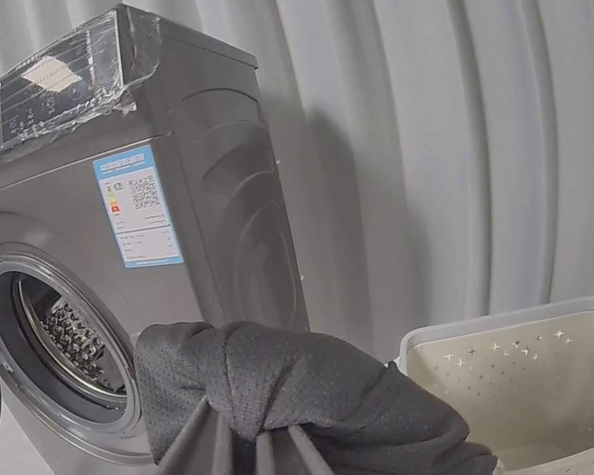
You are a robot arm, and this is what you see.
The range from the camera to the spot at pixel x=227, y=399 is 7.5cm.
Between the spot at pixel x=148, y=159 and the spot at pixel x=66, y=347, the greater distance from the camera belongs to the spot at pixel x=66, y=347.
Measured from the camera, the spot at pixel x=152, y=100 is 25.9cm away.
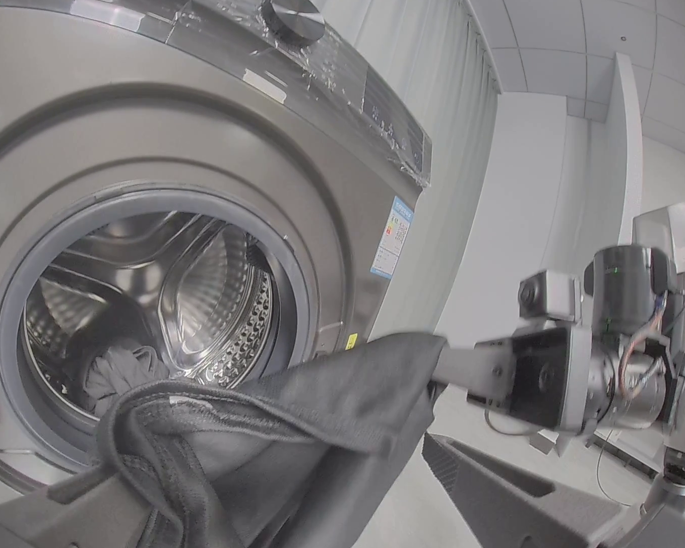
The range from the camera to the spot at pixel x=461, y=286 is 232.7cm.
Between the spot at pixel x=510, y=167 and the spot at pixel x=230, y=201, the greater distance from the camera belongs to the spot at pixel x=510, y=167.
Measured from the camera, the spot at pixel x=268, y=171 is 22.7cm away.
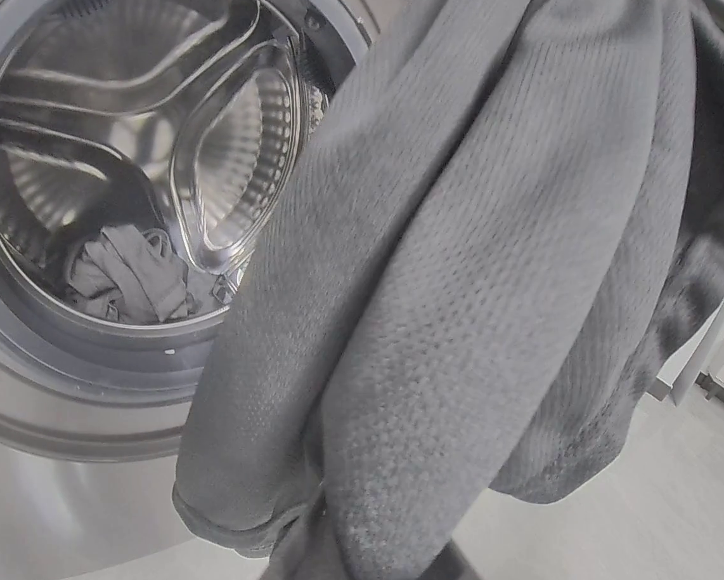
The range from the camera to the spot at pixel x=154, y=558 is 30.9cm.
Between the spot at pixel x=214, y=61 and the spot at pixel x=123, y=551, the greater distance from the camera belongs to the spot at pixel x=214, y=61.
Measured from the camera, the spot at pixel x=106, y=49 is 28.0cm away.
